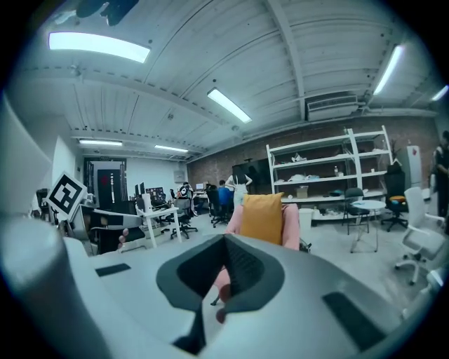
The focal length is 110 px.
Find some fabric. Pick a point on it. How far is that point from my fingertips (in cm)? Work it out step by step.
Where the fingertips would meet: at (219, 230), depth ≈ 10.7 cm
Fabric: at (225, 195), depth ≈ 280.7 cm
Ahead = object depth − fingertip depth = 280.7 − 10.7 = 270.0 cm
Right of the fingertips ≈ -0.7 cm
Down from the fingertips ≈ 32.3 cm
Total distance = √(ahead² + right² + down²) = √(270.0² + (-0.7)² + 32.3²) = 271.9 cm
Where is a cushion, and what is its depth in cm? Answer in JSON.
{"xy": [262, 210], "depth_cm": 84.5}
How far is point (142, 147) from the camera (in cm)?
325.5
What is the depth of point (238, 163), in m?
3.733
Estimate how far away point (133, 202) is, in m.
1.637
